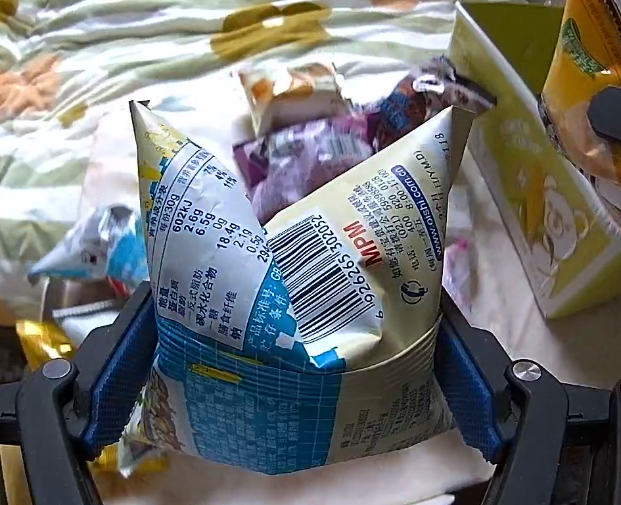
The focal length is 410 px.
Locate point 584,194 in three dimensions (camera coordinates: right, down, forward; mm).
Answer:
(198, -33, 241)

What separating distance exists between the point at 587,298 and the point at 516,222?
10.4cm

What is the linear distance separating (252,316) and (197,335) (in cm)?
1.4

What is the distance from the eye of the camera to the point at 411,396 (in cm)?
9.8

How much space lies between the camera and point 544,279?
1.036 feet

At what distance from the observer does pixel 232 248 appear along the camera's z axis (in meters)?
0.09

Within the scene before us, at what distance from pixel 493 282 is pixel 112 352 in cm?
33.7

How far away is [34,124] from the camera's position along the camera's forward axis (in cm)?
69.0

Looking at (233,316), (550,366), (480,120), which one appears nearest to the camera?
(233,316)

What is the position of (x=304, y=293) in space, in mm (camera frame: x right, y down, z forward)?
(-1, 9, 90)

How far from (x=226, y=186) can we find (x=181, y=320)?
0.04 meters

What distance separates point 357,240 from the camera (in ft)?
0.30

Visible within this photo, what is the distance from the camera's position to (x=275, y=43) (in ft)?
2.62

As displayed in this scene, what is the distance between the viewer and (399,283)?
92 mm

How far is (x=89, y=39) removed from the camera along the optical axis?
0.81 metres

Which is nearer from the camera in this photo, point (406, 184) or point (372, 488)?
point (406, 184)

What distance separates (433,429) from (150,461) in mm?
211

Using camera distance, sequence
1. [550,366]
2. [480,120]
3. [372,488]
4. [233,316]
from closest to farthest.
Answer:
1. [233,316]
2. [372,488]
3. [550,366]
4. [480,120]

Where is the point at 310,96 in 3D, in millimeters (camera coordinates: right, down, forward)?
(1, -154, 380)

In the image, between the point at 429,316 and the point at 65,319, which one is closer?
the point at 429,316

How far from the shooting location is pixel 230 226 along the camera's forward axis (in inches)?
3.60

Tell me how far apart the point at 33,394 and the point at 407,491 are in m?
0.24

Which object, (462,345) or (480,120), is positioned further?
(480,120)
